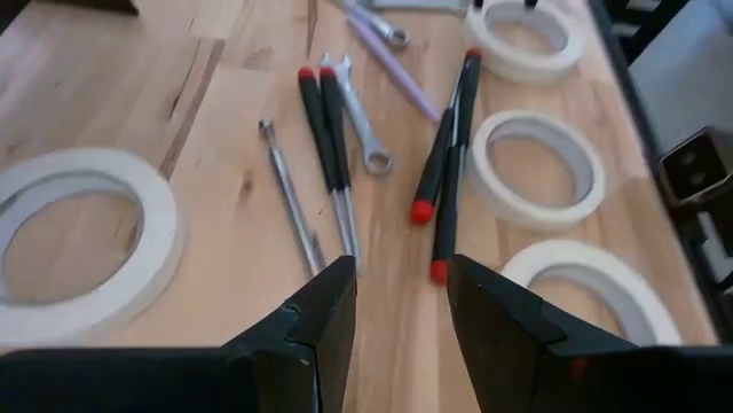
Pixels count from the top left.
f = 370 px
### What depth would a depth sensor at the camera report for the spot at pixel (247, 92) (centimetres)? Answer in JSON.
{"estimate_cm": 29.0}

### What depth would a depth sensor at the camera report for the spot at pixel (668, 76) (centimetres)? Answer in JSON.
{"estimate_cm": 182.2}

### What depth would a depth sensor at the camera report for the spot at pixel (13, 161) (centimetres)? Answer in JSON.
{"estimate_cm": 23.5}

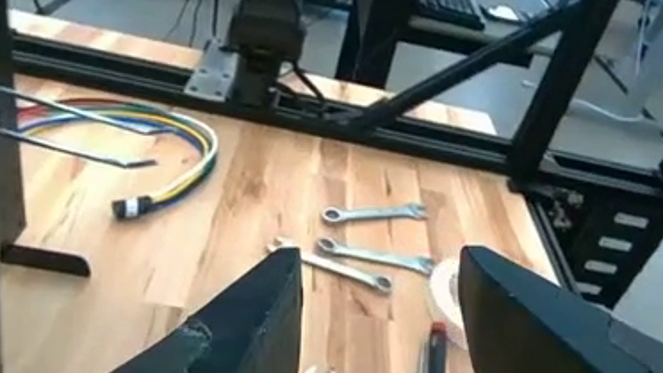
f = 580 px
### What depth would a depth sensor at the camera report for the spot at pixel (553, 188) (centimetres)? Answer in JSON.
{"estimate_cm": 75.8}

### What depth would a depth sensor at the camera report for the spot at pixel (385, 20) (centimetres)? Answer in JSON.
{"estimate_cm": 122.6}

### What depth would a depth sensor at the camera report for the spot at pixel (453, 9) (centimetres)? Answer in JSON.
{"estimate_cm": 124.6}

